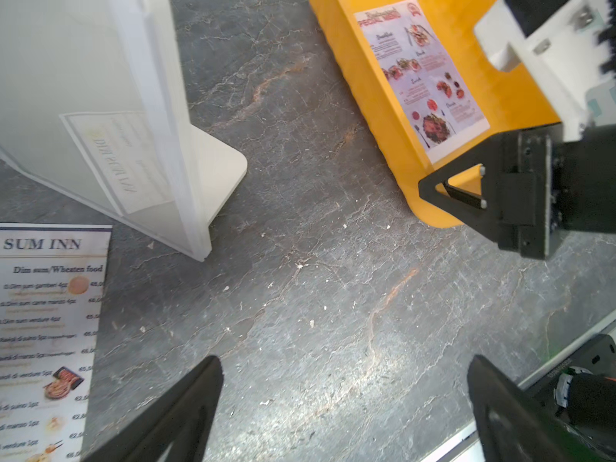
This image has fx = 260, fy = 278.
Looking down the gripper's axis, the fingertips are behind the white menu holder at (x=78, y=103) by 7cm.
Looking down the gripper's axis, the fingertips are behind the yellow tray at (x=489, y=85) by 35cm.
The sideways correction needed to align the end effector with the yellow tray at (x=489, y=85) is 21cm to the right.
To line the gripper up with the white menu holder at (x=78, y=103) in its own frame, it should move 12cm to the left and 8cm up.
